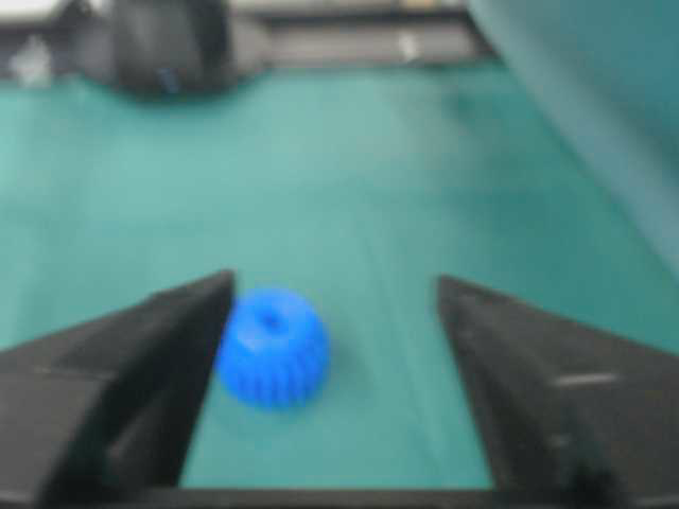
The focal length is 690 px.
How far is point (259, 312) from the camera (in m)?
0.398
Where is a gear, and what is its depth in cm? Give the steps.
Pixel: (273, 346)
Edge pixels: (269, 406), (278, 288)
Size in the image = sqrt((278 - 269)**2 + (406 - 288)**2) = 118 px
Real size ~ 6.9 cm
Depth = focal length * real size / size in the image = 690 * 6.9 / 118 = 40.3 cm
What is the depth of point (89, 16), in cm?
78.0
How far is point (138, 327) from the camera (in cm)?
11.4
